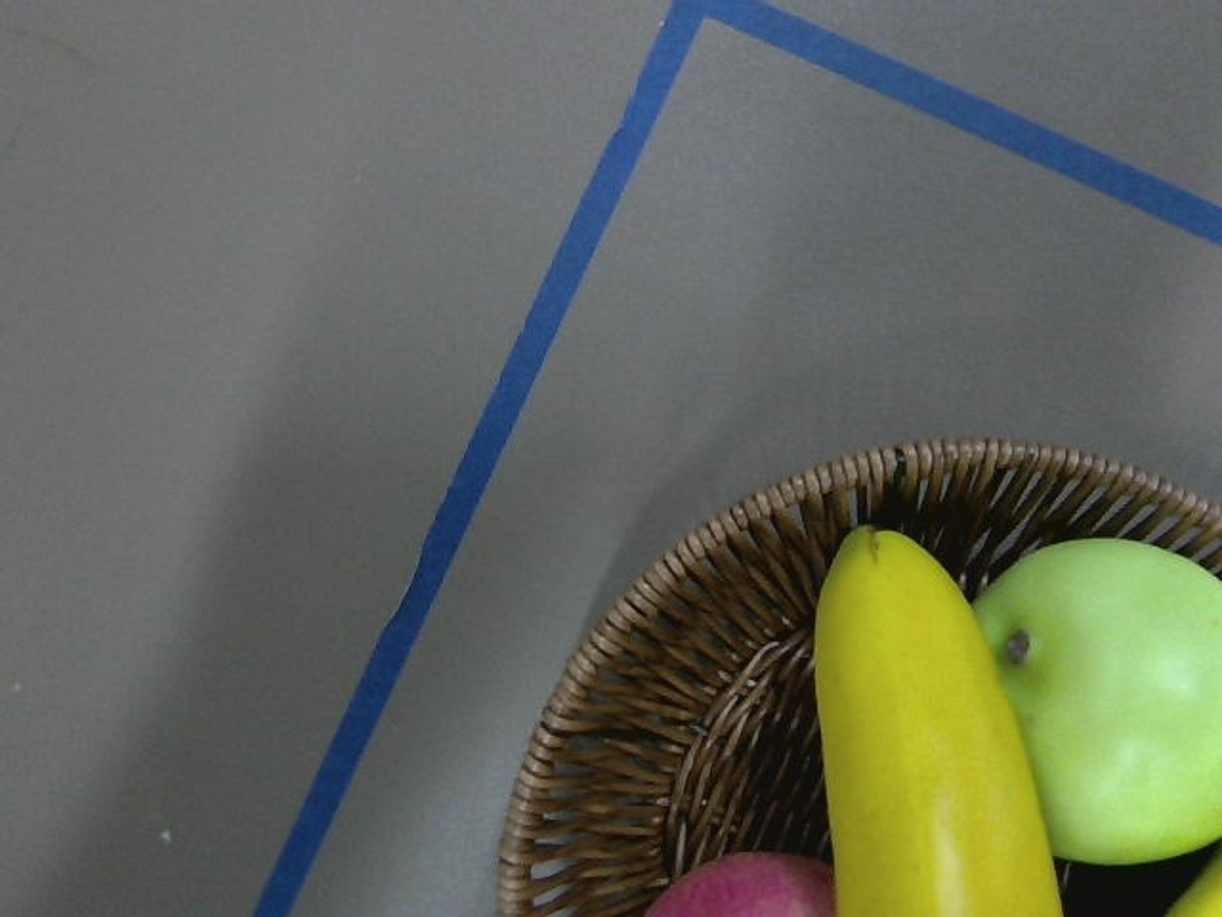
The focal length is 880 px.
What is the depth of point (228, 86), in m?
0.262
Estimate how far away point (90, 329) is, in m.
0.266
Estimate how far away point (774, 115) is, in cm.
25.7
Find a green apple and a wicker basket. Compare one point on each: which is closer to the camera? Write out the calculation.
Green apple: pixel (1100, 625), depth ≈ 18.6 cm
Wicker basket: pixel (673, 755), depth ≈ 24.1 cm
Compare the depths: 18.6 < 24.1
Closer to the camera: green apple
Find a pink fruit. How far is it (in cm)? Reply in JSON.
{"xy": [739, 883], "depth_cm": 19.6}
